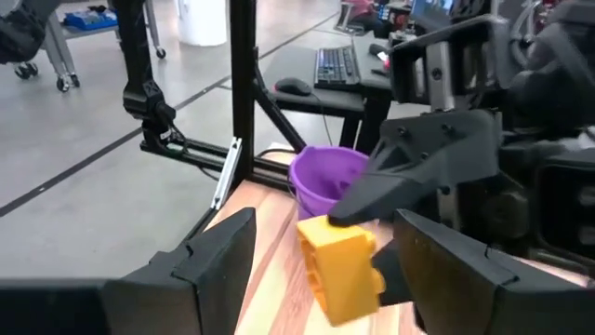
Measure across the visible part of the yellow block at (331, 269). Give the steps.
Real size ≈ 2.5 cm
Edge pixels: (307, 275), (370, 262)
Apparent size = √((370 - 307)² + (275 - 262)²) = 64 px
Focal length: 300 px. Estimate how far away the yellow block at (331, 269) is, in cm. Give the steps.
Depth = focal length · real size / apparent size = 300 · 2.5 / 64 = 11.7 cm
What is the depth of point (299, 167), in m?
0.54
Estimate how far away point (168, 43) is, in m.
4.09
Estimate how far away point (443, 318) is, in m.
0.08
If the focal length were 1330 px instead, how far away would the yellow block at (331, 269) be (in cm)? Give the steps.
Depth = focal length · real size / apparent size = 1330 · 2.5 / 64 = 52.0 cm
